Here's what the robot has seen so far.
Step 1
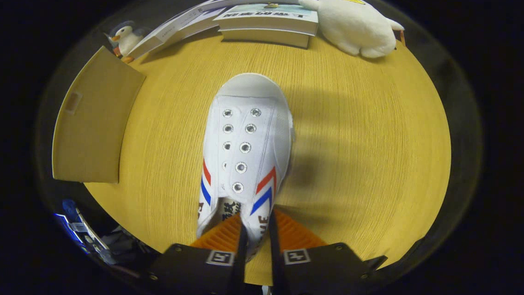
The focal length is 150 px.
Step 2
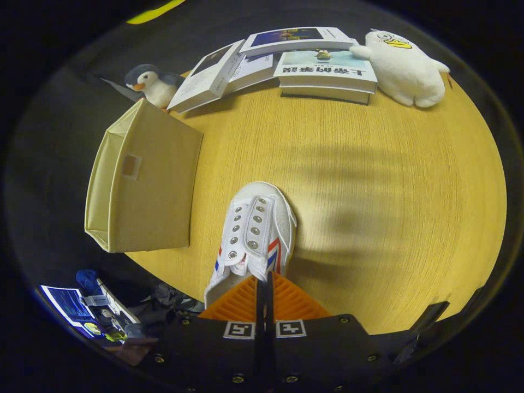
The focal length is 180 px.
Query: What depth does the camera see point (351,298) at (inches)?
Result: 7.5 in
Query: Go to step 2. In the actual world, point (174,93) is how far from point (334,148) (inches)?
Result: 18.6 in
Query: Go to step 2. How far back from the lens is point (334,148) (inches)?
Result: 9.6 in
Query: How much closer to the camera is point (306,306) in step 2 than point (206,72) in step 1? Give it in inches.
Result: 4.8 in
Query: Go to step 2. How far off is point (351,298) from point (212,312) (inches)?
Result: 8.4 in
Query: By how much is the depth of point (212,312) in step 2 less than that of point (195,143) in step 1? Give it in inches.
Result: 4.1 in
